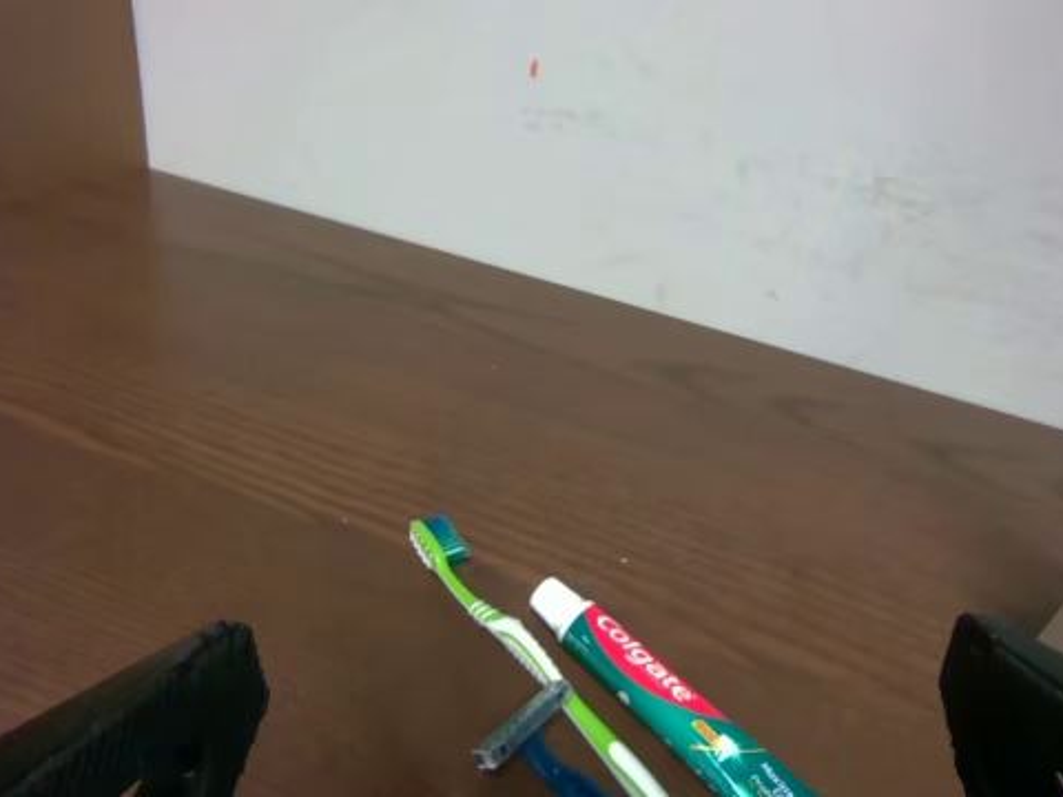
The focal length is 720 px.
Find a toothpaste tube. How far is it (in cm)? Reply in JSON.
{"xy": [745, 764], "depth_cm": 25.9}
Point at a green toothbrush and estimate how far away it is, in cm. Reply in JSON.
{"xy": [435, 539], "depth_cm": 32.9}
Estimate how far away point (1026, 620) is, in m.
0.382
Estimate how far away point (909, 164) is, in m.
0.527
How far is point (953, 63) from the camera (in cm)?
49.2
